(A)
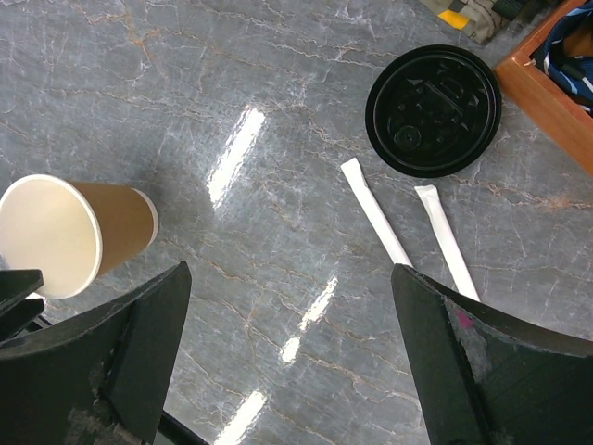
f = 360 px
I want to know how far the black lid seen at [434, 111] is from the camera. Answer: 26.7 cm
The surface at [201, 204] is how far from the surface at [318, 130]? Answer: 12.2 cm
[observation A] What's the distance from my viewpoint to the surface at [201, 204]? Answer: 32.4 cm
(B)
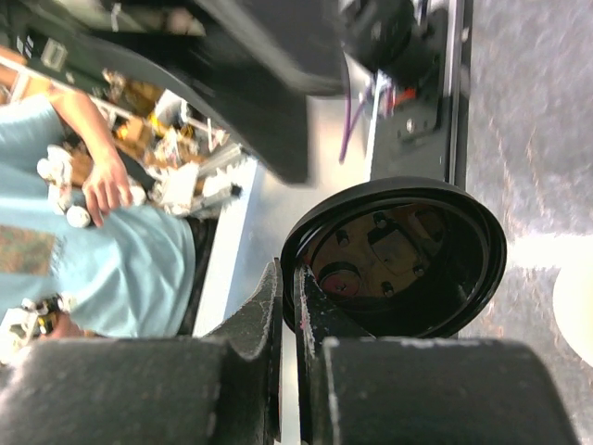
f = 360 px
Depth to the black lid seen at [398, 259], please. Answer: 16.1 cm
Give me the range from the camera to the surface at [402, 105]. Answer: 50.0 cm
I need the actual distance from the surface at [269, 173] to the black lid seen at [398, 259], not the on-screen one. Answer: 62.1 cm
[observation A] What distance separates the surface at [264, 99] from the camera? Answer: 29.8 cm
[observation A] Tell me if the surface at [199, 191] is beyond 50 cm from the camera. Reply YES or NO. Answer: NO
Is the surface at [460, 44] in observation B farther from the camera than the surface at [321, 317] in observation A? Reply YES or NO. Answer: YES
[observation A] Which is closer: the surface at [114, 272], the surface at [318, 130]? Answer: the surface at [318, 130]
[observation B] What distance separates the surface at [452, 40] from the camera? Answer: 47.0 cm
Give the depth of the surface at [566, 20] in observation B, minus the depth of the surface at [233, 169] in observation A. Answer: 5.2 cm
